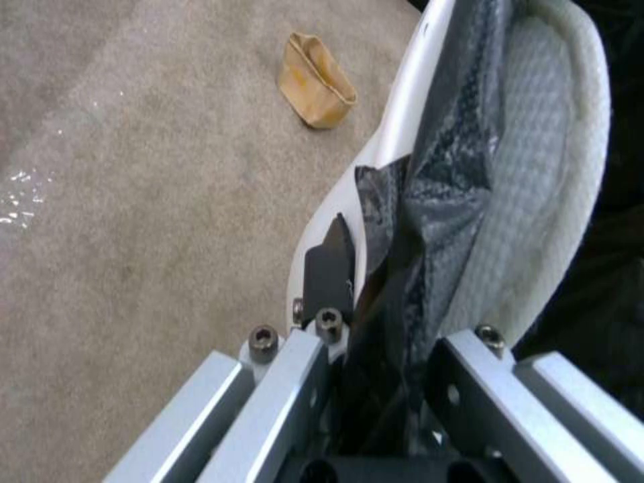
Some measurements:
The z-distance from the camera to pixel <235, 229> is 51.0 cm.
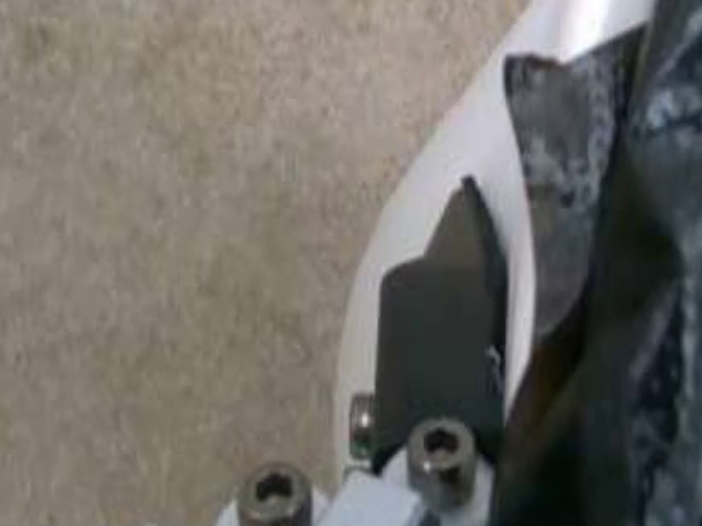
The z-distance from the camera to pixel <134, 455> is 36.1 cm.
